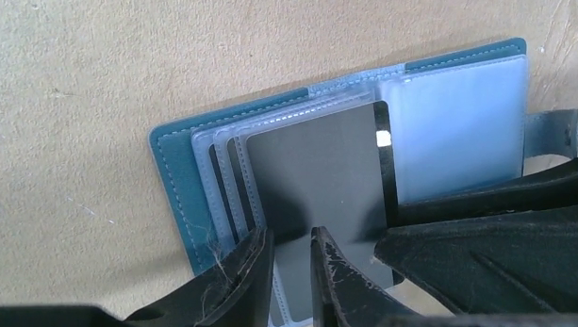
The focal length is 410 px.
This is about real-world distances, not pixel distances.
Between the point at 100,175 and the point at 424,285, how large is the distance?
121mm

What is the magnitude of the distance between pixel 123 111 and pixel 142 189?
2.8cm

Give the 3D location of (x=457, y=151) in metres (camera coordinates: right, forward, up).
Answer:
(0.074, 0.173, 0.005)

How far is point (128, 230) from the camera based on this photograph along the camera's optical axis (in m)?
0.144

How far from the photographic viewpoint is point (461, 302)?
14.3 cm

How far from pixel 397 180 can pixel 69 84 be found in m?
0.123

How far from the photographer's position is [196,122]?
139 millimetres

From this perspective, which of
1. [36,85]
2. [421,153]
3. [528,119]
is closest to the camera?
[36,85]

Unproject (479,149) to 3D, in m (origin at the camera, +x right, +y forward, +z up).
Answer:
(0.085, 0.176, 0.006)

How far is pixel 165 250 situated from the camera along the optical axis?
15.1 cm

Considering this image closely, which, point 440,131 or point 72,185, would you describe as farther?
point 440,131

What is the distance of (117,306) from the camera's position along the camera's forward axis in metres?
0.151

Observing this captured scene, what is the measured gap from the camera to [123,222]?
14.3cm

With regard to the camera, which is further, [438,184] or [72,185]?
[438,184]

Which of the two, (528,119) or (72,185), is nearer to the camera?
(72,185)

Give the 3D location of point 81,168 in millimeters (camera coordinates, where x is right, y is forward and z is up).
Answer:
(-66, 132, -2)

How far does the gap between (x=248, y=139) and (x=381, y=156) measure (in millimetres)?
55

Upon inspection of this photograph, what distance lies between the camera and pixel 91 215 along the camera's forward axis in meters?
0.138

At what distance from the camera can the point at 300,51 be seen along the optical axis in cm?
14.8

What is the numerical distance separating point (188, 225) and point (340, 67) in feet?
0.271

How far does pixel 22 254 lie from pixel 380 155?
0.129 meters

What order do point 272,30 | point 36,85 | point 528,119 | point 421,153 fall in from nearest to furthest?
point 36,85 → point 272,30 → point 421,153 → point 528,119

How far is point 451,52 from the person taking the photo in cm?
17.4
